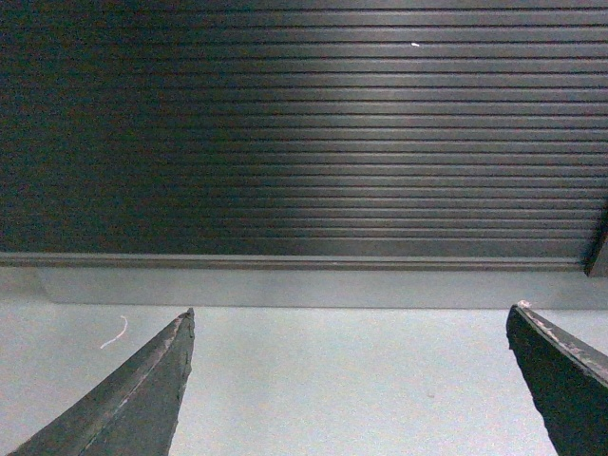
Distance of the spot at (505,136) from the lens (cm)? Its depth is about 66.5 cm.
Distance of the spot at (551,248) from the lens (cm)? Its depth is about 77.0 cm.
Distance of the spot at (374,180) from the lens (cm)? Its depth is about 71.2 cm.
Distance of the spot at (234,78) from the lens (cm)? Its depth is about 62.8 cm.
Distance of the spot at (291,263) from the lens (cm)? Its depth is about 80.6 cm.
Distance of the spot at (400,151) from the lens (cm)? Its depth is about 68.4 cm.
